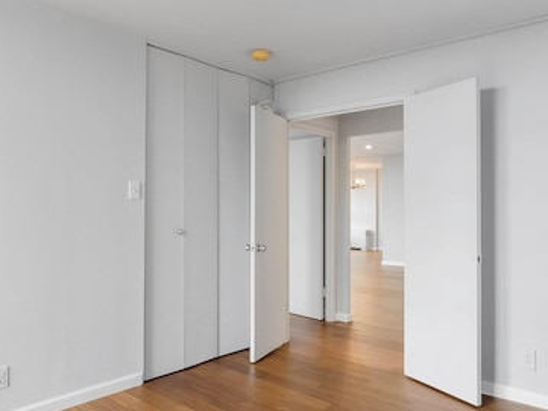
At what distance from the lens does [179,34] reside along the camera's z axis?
312 cm

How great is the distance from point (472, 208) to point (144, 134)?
235 centimetres

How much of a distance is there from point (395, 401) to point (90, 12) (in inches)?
126

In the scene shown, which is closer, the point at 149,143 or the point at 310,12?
the point at 310,12

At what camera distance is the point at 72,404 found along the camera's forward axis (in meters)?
2.81

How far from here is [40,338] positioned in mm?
2684

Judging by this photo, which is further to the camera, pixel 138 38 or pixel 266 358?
pixel 266 358

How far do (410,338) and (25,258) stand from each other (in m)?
2.68

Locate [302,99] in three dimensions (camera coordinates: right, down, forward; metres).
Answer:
(0.28, -1.00, 4.14)

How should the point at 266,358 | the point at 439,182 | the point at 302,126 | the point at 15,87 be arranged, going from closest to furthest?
the point at 15,87 → the point at 439,182 → the point at 266,358 → the point at 302,126

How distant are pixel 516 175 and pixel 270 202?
6.28 feet

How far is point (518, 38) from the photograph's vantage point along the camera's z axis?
2.92 m

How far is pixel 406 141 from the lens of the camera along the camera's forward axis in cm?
340

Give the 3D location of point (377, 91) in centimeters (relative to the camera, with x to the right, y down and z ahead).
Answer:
(86, -94, 362)

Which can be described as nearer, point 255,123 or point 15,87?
point 15,87

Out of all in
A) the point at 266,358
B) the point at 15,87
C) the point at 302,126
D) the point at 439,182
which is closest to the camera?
the point at 15,87

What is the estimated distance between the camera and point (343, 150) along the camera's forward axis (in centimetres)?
523

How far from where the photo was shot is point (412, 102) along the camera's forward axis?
10.9ft

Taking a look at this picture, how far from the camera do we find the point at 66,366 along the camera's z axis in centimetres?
280

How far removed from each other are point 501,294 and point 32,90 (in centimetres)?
327

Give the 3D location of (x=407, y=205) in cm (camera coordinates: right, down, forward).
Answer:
(103, 0, 339)

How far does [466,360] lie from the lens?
289 cm

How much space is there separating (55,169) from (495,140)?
9.54 ft
